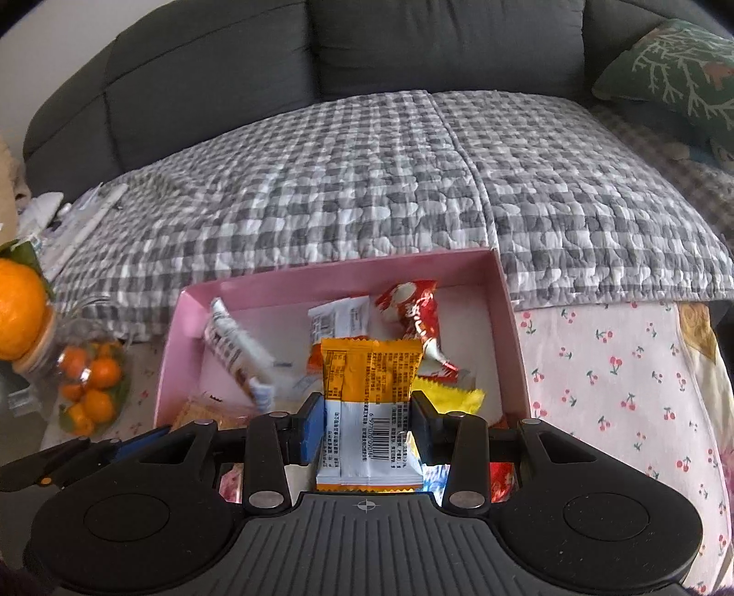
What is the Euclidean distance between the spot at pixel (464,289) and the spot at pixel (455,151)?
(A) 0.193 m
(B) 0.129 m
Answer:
A
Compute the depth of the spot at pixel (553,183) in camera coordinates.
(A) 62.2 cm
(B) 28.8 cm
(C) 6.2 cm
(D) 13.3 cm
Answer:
B
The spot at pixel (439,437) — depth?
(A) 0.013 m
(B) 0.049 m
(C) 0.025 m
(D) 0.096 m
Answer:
D
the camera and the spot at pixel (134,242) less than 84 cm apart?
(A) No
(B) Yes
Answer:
B
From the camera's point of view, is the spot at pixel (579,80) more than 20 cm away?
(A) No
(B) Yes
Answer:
B
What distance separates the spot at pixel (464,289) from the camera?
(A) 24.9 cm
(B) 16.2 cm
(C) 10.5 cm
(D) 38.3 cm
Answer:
A
